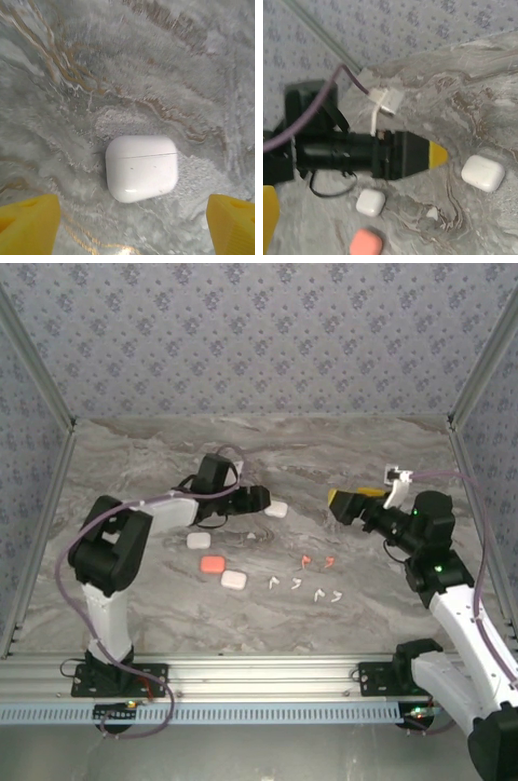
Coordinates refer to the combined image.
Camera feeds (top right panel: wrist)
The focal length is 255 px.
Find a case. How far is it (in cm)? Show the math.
Pixel: (483, 173)
Opposite edges: (465, 164), (501, 182)
Size in the image = sqrt((501 - 465)**2 + (182 - 164)**2) = 40 px
Physical size ~ 5.7 cm
Depth = focal length * physical size / size in the image = 255 * 5.7 / 40 = 36.3 cm
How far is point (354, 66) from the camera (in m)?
0.99
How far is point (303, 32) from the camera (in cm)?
87.5
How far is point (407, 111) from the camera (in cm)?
60.1
